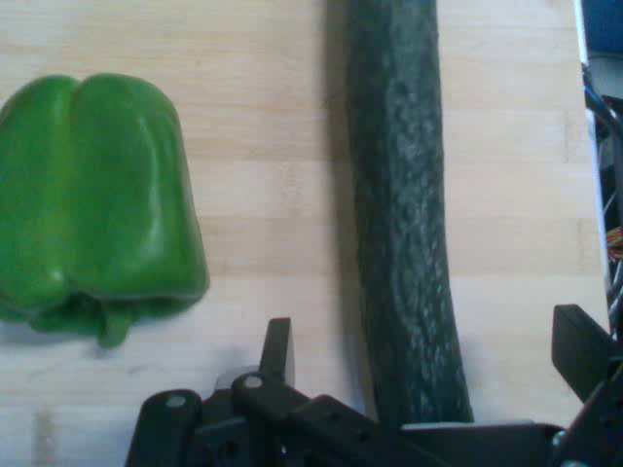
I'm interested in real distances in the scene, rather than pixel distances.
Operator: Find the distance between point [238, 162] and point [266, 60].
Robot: Around 49 mm
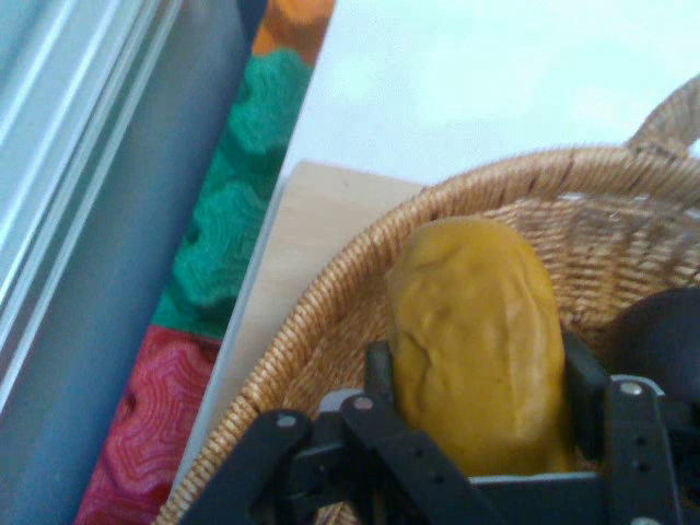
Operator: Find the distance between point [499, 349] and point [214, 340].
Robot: Around 431 mm
